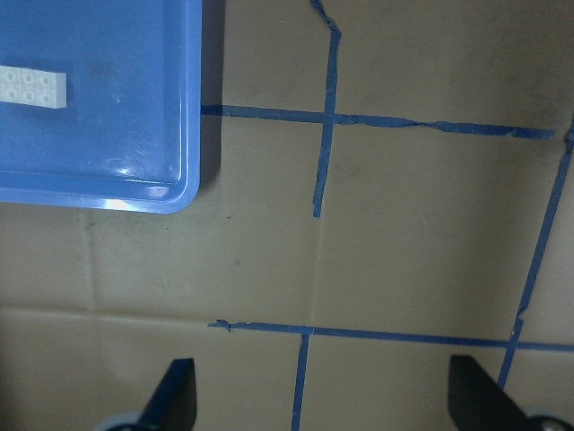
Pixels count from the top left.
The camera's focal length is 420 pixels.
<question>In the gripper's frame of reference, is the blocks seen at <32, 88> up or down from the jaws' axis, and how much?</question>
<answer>In gripper coordinates, the vertical correction needed to align with the blocks seen at <32, 88> is 14.9 cm up.</answer>
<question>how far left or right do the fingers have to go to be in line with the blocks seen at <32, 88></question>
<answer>24.9 cm left to line up with the blocks seen at <32, 88>.</answer>
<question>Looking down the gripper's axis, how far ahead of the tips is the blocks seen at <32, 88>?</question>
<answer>Around 24.1 cm to go.</answer>
